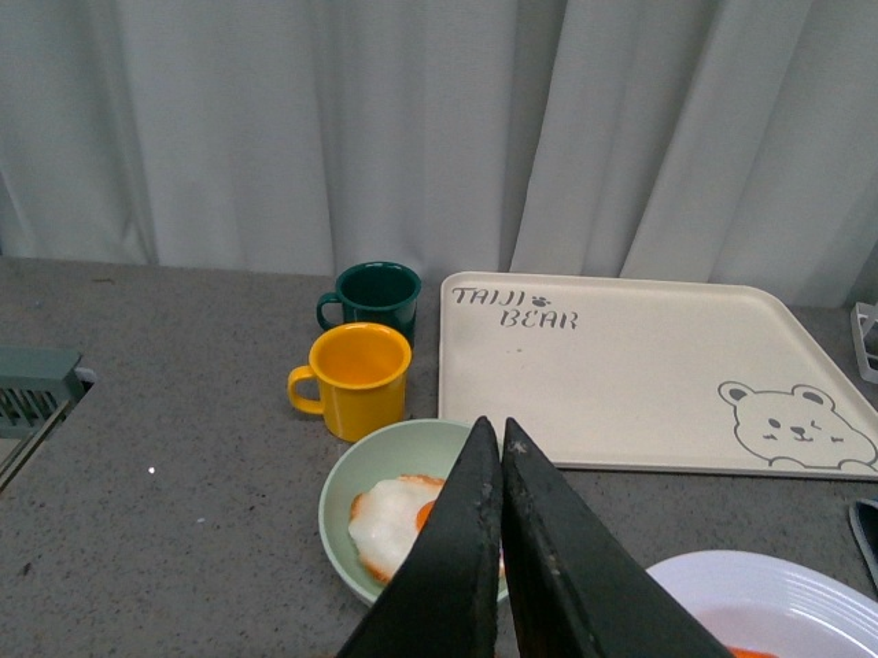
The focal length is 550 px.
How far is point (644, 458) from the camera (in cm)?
43.6
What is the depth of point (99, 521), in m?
0.369
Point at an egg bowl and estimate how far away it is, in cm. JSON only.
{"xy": [421, 446], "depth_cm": 38.2}
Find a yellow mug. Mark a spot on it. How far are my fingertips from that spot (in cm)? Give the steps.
Where the fingertips would meet: at (493, 436), depth ≈ 10.2 cm
Yellow mug: at (361, 359), depth ≈ 44.8 cm
Forward = object depth − fingertip depth = 44.8 − 10.2 = 34.6 cm
Right of the fingertips ≈ -7.3 cm
Down from the fingertips ≈ 0.0 cm
Distance = √(forward² + right² + down²) = √(34.6² + (-7.3)² + 0.0²) = 35.4 cm
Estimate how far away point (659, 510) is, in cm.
39.9
